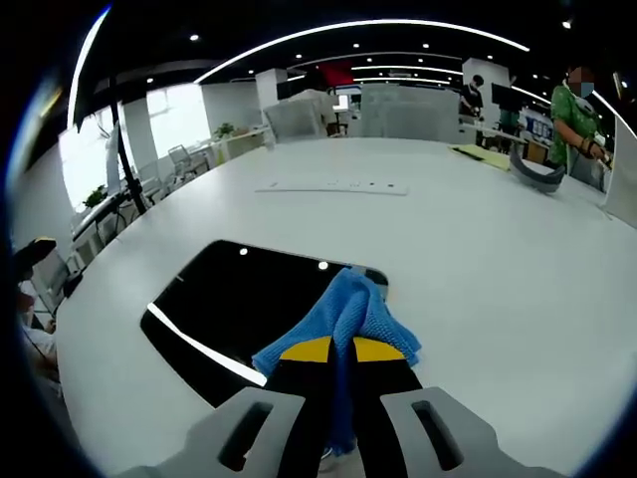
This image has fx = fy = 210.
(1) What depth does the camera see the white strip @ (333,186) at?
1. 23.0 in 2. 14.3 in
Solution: 2
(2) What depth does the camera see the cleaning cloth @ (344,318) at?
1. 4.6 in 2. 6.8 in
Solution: 1
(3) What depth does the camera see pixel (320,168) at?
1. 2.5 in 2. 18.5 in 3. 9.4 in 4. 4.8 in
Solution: 2
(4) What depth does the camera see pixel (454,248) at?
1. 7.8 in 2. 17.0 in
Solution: 1
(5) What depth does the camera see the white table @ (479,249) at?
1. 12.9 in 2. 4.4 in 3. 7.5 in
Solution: 3
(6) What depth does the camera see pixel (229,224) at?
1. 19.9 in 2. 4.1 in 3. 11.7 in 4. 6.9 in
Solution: 3
